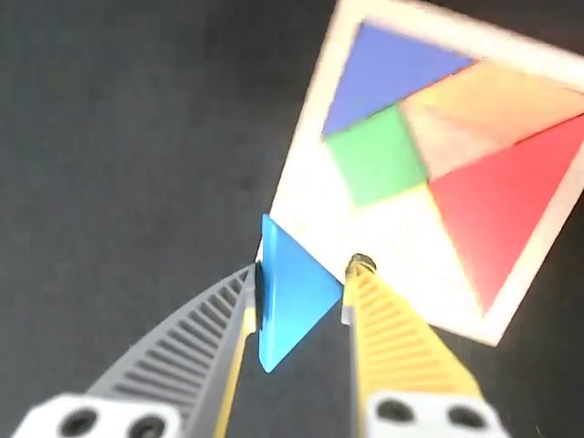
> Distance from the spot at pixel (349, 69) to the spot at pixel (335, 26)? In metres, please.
About 0.017 metres.
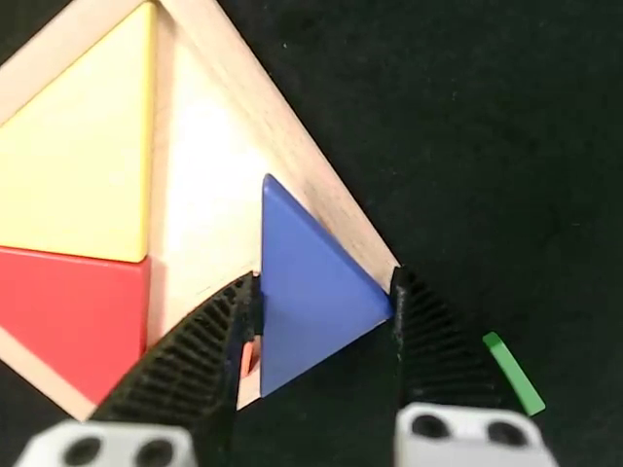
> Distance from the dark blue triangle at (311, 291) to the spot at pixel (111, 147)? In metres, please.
About 0.071 metres.
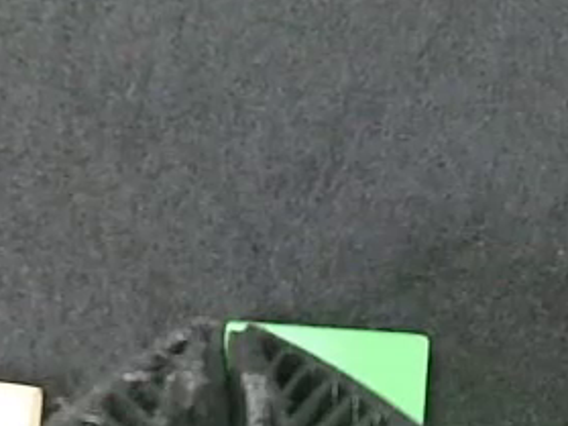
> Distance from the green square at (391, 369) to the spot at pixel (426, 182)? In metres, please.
About 0.035 metres.
